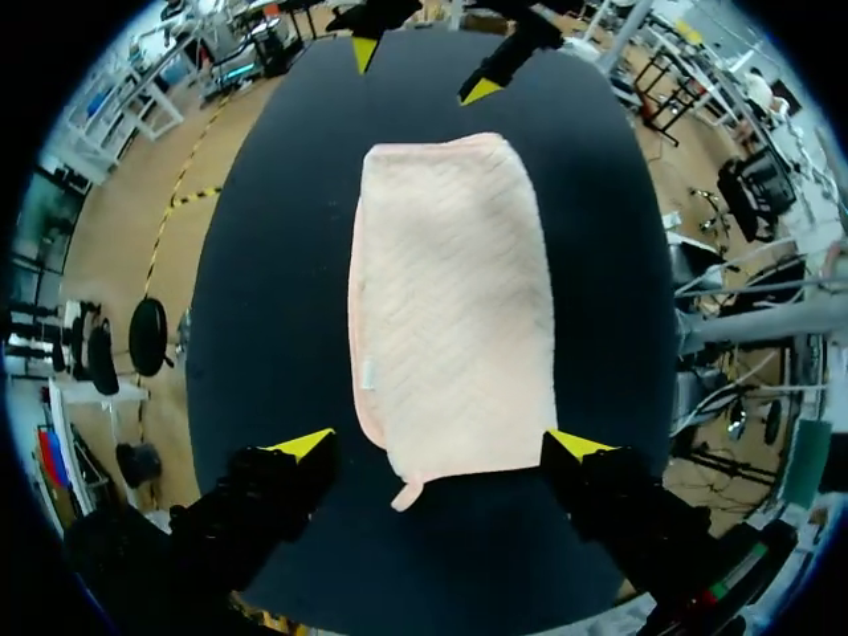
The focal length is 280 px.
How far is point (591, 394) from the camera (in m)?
0.278
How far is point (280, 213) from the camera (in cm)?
28.3
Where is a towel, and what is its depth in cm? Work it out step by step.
Location: (451, 305)
Opposite edges: (349, 329), (552, 313)
Size in pixels = √((552 - 349)² + (329 - 313)²) = 204 px
Physical size ≈ 19.9 cm
Depth = focal length · physical size / size in pixels = 280 · 19.9 / 204 = 27.3 cm
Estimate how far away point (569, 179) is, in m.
0.304
